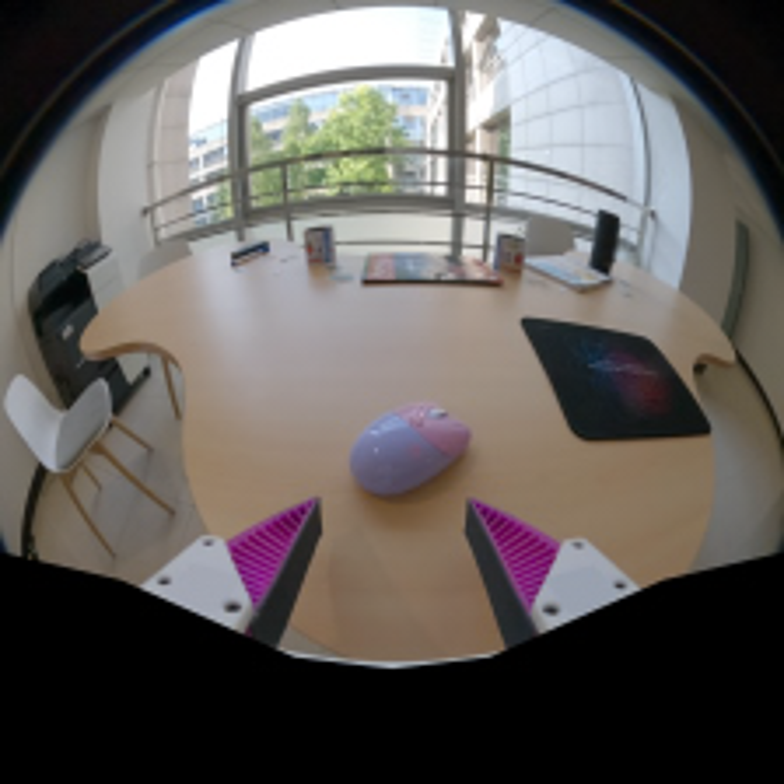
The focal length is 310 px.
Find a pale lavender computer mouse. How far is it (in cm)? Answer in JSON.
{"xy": [411, 449], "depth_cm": 21.4}
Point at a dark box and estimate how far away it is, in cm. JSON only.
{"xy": [320, 246], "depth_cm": 63.1}
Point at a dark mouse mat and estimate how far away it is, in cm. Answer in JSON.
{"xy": [617, 376], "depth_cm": 32.9}
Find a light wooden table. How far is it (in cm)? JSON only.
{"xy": [316, 351], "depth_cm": 36.8}
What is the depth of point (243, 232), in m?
1.807
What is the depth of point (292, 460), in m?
0.243
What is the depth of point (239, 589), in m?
0.067
